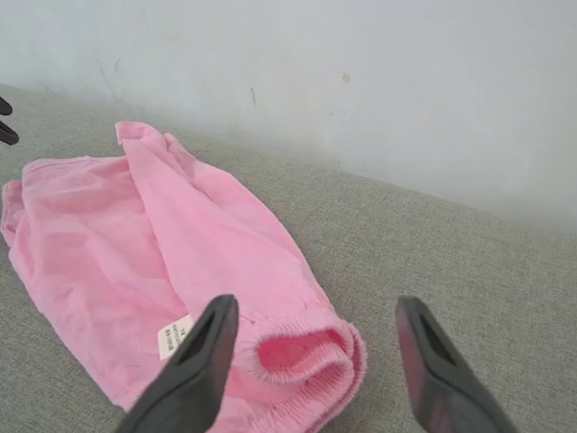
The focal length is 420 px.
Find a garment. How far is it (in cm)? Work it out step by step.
Position in the image: (136, 247)
Edge pixels: (94, 380), (266, 208)
Size in pixels = √((266 − 94)² + (380 − 208)²) = 243 px
Real size ≈ 15.8 cm
Depth = focal length × real size ÷ size in pixels = 420 × 15.8 ÷ 243 = 27.3 cm
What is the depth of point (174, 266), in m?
0.27
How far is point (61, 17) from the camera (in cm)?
53.4
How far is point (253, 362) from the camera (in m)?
0.18
